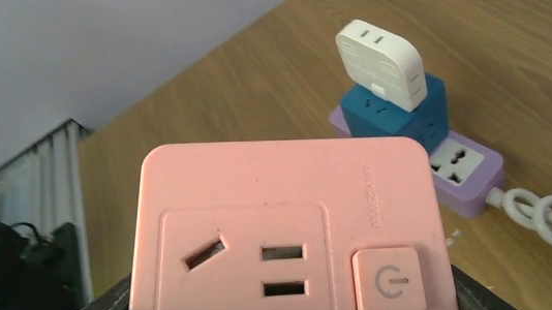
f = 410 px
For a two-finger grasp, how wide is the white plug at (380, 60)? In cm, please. It's about 7.0 cm across.
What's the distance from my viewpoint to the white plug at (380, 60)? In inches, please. Depth: 10.1 in.
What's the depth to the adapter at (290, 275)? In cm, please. 7.3 cm.
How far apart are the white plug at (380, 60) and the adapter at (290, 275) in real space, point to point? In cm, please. It's about 20.8 cm.
